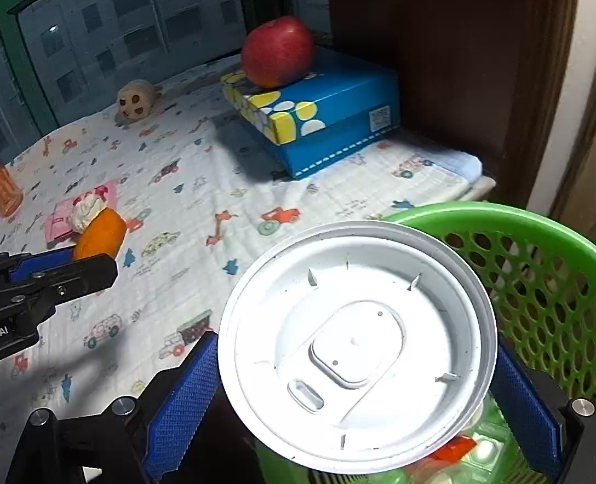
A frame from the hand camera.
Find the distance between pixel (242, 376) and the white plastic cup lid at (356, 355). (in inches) Pixel (242, 376) and the white plastic cup lid at (356, 355) are 1.6 inches apart.
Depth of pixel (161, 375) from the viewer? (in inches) The depth of pixel (161, 375) is 3.5 inches.
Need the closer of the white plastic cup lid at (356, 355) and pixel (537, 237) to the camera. Of pixel (537, 237) and the white plastic cup lid at (356, 355), the one nearer the lens is the white plastic cup lid at (356, 355).
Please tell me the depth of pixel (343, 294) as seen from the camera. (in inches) Pixel (343, 294) is at a depth of 5.1 inches.
